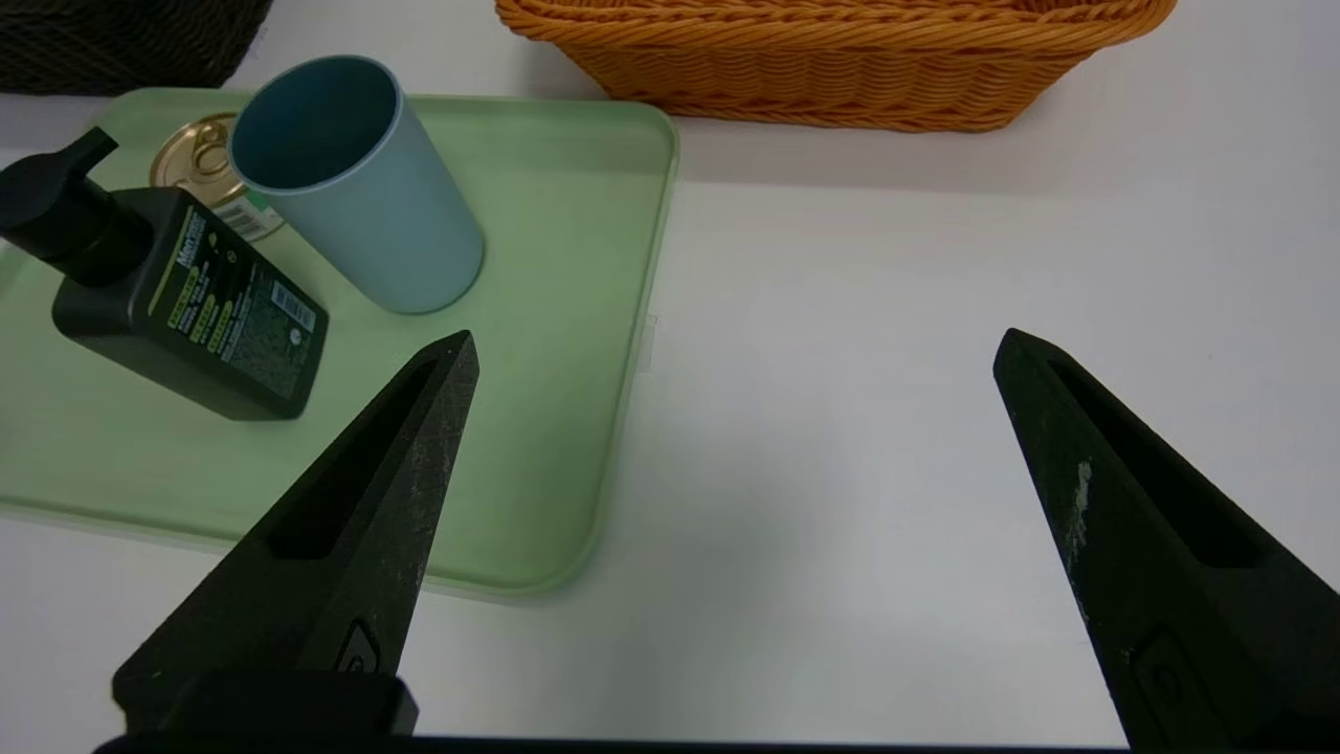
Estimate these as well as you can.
distance the cup at column 332, row 153 to the tin can at column 193, row 169: 11.8 cm
the cup at column 332, row 153 - width: 6.6 cm
more distant of the cup at column 332, row 153 / the tin can at column 193, row 169: The tin can
